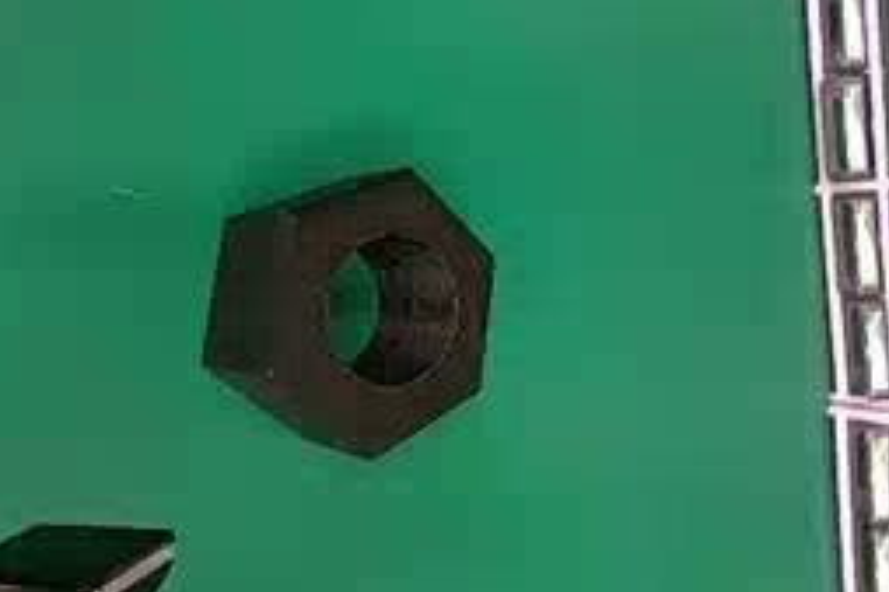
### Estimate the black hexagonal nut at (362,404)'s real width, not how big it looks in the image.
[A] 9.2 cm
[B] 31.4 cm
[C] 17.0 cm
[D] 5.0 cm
[A] 9.2 cm

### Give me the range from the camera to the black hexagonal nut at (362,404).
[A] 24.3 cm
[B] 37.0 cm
[A] 24.3 cm

